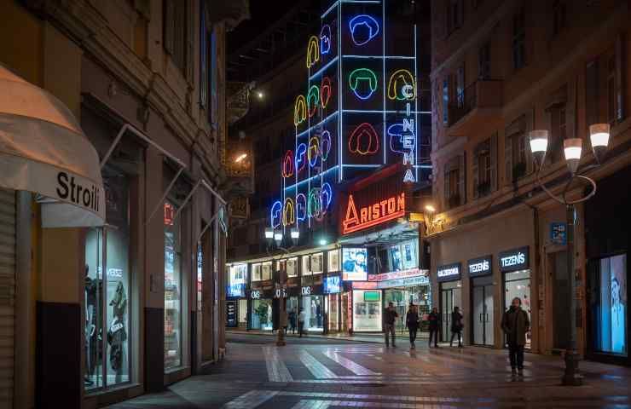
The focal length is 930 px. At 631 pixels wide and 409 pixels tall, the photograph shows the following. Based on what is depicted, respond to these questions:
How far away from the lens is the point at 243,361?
2767cm

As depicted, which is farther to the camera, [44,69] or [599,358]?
[599,358]

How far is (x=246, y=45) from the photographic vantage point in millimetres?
79875

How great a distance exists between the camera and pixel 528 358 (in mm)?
28734

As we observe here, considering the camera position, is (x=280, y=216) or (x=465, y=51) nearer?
(x=465, y=51)

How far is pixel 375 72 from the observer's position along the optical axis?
58562mm

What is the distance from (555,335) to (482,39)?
12473 mm

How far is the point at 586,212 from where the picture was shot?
88.4 ft

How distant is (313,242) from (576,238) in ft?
120

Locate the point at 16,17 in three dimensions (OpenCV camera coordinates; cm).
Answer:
(-350, -219, 1089)

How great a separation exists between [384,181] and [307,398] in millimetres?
35095

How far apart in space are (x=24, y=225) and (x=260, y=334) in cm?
5334

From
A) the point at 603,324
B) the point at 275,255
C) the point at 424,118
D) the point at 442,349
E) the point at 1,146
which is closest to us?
the point at 1,146

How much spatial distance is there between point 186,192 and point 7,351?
11.1 metres

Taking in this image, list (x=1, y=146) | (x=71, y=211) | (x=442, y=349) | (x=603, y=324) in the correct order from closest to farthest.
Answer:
(x=1, y=146) < (x=71, y=211) < (x=603, y=324) < (x=442, y=349)

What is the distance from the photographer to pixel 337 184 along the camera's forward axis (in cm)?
5838

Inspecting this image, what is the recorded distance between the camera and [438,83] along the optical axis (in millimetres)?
42500

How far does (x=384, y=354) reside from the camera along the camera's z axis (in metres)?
32.9

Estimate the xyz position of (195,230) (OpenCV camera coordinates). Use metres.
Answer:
(-2.87, 0.62, 22.27)

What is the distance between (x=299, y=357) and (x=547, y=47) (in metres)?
12.9

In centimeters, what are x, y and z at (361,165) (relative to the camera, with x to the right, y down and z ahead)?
(286, -243, 5838)

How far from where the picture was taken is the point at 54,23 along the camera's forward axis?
1176cm

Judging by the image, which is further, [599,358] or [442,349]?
[442,349]
